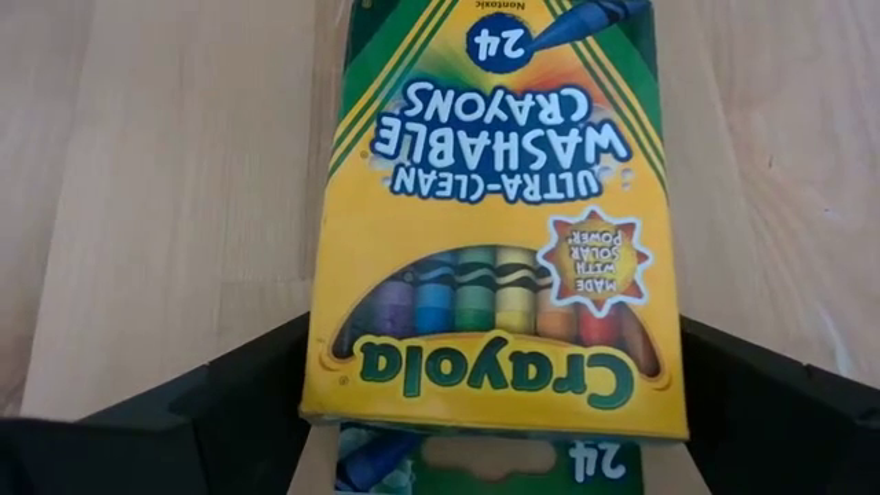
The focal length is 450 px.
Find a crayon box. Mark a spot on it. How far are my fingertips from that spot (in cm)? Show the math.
Where the fingertips would meet: pixel (485, 326), depth ≈ 10.9 cm
Crayon box: pixel (497, 310), depth ≈ 8.4 cm
Forward = object depth - fingertip depth = 8.4 - 10.9 = -2.5 cm
Right of the fingertips ≈ 0.0 cm
Down from the fingertips ≈ -0.7 cm
Distance = √(forward² + right² + down²) = √((-2.5)² + 0.0² + (-0.7)²) = 2.6 cm
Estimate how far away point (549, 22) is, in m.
0.102
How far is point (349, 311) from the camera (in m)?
0.085
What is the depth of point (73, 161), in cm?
12.3
